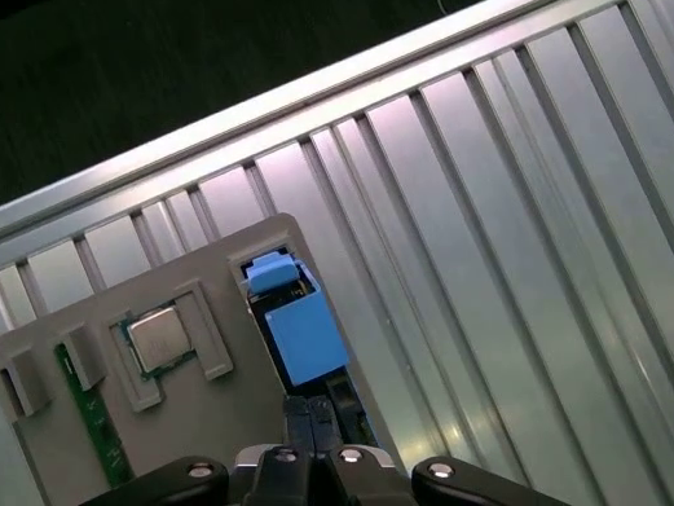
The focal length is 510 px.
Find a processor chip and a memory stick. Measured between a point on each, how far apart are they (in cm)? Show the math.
Processor chip: at (159, 338), depth ≈ 30.9 cm
Memory stick: at (95, 421), depth ≈ 29.6 cm
Difference across the image ≈ 5.7 cm
Depth difference = 30.9 - 29.6 = 1.3 cm
Distance = √(difference across the image² + depth difference²) = √(5.7² + 1.3²) = 5.8 cm
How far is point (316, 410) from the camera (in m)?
0.15
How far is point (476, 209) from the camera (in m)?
0.33
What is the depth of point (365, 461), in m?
0.11
